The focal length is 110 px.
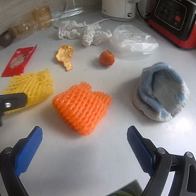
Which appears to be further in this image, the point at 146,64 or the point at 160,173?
the point at 146,64

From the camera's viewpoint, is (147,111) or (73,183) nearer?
(73,183)

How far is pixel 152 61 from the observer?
9.80 inches

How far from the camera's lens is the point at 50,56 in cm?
25.7

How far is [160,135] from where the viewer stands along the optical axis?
16.2 cm

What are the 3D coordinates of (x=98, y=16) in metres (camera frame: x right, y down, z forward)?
(0.015, -0.357, 0.402)

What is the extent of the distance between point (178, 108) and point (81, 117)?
148 mm

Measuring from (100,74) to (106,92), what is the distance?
46 mm

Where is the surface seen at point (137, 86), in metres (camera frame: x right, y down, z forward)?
(0.072, -0.021, 0.197)

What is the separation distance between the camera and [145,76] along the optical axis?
16.1cm

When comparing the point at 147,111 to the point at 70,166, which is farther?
the point at 147,111

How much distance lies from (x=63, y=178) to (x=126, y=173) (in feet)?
0.302

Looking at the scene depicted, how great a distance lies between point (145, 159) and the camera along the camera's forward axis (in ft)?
0.245

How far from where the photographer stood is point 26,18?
0.289 meters

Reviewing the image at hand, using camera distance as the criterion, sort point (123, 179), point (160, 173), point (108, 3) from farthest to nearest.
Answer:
1. point (108, 3)
2. point (123, 179)
3. point (160, 173)

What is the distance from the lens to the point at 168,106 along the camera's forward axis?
15.0cm

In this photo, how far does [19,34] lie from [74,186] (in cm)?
49.5

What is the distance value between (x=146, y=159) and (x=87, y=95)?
0.115m

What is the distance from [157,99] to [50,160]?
18.8 centimetres

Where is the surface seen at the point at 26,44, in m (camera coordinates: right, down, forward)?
(-0.240, -0.187, 0.301)

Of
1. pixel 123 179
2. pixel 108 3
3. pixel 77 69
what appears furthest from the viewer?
pixel 108 3

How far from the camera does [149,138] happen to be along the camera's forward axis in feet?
0.526

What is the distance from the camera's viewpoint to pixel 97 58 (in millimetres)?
248
